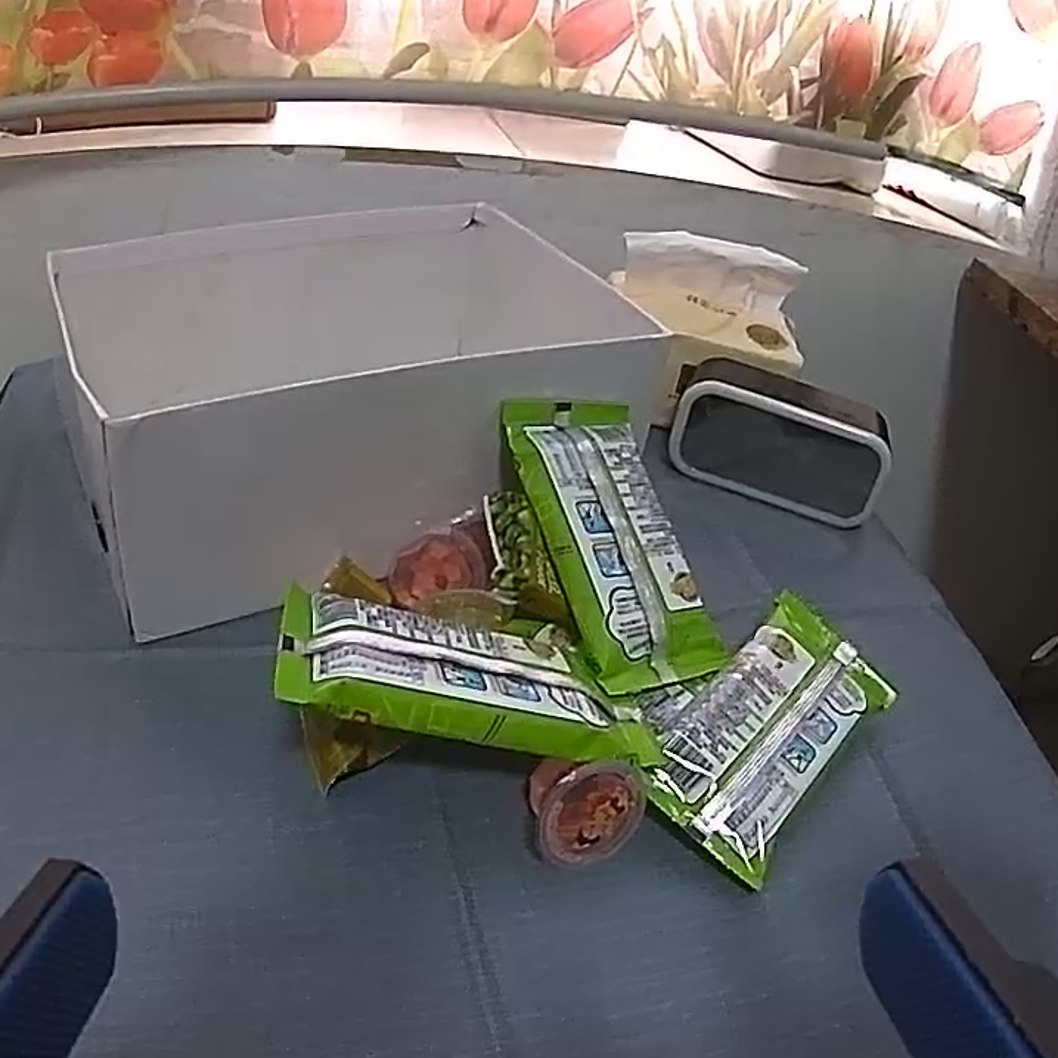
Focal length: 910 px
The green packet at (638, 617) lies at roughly 403 mm from the camera.
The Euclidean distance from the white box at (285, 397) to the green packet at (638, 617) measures 180 mm.
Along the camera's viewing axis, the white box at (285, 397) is 356 mm out.
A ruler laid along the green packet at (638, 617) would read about 146 mm.
